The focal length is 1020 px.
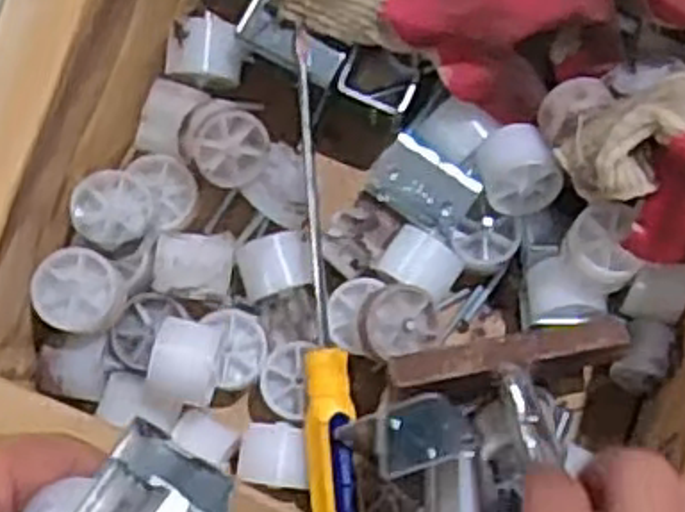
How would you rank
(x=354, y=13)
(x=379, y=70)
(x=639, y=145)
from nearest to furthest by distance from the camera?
(x=639, y=145)
(x=354, y=13)
(x=379, y=70)

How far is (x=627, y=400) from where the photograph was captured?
1.555 ft

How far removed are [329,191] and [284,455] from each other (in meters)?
0.127

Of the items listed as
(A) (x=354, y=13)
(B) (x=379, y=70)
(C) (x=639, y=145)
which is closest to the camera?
(C) (x=639, y=145)

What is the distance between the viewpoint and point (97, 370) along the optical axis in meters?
0.457

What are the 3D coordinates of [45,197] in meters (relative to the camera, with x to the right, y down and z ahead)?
(-0.121, -0.024, 0.426)

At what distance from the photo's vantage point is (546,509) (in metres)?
0.329

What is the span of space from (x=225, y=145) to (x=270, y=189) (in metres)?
0.028

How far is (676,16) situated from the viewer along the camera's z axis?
1.417 ft

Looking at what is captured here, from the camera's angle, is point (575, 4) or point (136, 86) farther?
point (136, 86)

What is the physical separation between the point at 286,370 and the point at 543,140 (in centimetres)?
15.5

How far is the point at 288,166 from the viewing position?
0.460m

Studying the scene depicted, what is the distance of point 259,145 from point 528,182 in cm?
12.2

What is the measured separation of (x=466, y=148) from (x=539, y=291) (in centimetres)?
7.4

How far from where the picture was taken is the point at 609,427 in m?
0.477

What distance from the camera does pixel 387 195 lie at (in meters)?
0.463

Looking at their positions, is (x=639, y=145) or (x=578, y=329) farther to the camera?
(x=578, y=329)

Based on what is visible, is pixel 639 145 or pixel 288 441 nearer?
pixel 639 145

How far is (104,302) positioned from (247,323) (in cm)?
6.5

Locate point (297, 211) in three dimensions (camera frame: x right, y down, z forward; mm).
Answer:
(-20, -20, 464)

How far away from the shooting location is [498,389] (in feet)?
1.388

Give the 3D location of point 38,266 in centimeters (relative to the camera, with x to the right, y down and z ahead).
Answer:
(-12.6, 0.4, 43.5)

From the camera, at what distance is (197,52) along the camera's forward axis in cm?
47.7
